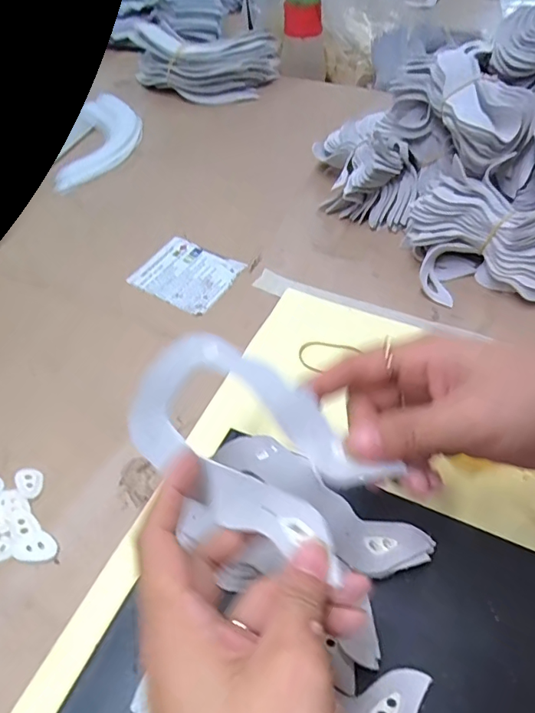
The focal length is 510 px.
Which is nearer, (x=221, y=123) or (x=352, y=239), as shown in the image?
(x=352, y=239)

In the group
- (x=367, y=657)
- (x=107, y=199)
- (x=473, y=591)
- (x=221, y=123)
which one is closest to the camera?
(x=367, y=657)

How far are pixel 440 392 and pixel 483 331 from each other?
0.199 metres

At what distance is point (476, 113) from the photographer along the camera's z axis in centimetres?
39.6

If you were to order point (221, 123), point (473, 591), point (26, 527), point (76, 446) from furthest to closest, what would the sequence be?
point (221, 123), point (76, 446), point (26, 527), point (473, 591)

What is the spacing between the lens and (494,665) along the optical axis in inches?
9.98

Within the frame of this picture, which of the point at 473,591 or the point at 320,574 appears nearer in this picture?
the point at 320,574

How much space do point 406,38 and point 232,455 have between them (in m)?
0.673

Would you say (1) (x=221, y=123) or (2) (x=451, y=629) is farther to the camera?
(1) (x=221, y=123)

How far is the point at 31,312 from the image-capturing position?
457 mm

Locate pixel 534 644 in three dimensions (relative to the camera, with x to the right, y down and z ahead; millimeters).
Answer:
(136, 146, 258)

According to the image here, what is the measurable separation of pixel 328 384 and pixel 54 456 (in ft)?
0.739

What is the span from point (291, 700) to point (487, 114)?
41.6 centimetres

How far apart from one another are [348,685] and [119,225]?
1.508 feet

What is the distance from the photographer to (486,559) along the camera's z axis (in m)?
0.284

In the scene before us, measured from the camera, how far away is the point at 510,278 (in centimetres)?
41.3

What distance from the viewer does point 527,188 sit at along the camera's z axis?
442mm

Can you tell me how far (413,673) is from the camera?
25.3 cm

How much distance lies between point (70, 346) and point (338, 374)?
0.277 meters

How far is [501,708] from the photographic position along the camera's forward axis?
243mm

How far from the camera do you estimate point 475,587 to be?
27.5 cm

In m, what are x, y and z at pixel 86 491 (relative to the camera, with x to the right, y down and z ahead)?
(-0.124, 0.093, 0.347)

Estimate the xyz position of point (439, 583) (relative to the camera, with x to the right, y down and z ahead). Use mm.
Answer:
(94, 124, 277)
